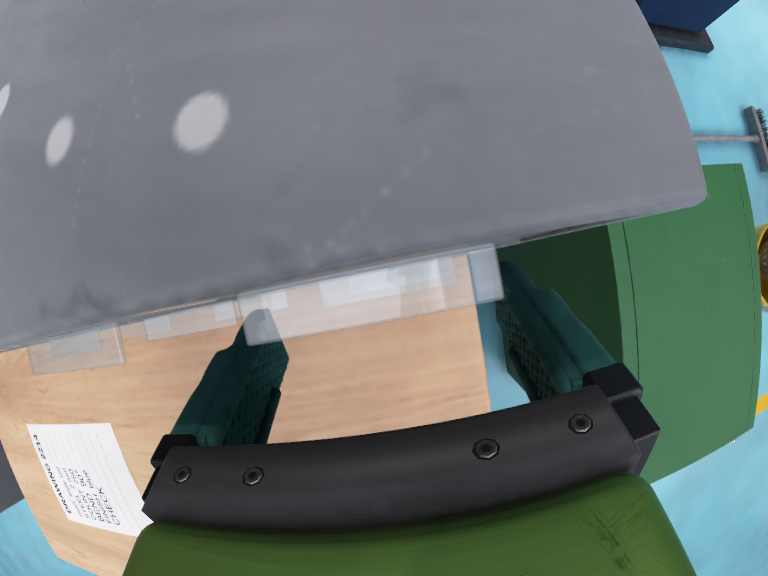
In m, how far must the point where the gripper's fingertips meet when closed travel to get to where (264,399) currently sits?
0.06

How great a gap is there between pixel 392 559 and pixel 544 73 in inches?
2.96

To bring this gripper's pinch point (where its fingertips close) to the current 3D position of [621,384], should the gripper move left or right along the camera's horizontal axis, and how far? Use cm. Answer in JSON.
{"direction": "right", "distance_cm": 5.4}

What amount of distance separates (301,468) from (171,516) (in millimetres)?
29

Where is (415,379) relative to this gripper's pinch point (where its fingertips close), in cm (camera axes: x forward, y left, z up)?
(20.0, -3.1, -8.0)

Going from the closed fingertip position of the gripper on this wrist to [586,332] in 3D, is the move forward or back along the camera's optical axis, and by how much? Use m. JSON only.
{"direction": "back", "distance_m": 0.063}

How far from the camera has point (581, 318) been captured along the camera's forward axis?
0.44 m

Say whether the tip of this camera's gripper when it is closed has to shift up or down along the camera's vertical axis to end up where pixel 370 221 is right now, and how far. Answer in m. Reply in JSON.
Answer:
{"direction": "up", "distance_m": 0.020}

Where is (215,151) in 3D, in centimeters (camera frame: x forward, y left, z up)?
(5.0, 2.6, 2.1)

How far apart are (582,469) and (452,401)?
0.32m

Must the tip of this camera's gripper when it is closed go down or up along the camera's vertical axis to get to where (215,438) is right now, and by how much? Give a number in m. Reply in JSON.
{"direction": "down", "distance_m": 0.030}

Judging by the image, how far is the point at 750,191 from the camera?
2.799ft

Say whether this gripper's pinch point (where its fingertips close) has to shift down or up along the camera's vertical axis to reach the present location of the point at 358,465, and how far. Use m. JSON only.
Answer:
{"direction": "down", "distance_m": 0.020}

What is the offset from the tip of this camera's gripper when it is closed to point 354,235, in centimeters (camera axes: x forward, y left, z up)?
(-10.4, 0.4, 1.8)

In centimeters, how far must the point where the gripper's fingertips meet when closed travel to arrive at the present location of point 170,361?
34.4

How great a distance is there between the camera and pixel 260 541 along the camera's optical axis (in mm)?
46

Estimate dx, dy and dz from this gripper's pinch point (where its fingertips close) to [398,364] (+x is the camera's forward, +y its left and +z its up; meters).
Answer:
(0.201, -0.014, -0.064)

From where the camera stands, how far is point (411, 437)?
6.2 centimetres

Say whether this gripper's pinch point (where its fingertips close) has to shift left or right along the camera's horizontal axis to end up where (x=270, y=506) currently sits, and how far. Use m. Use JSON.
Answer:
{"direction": "left", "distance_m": 0.020}

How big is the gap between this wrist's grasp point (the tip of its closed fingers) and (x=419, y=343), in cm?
20.5
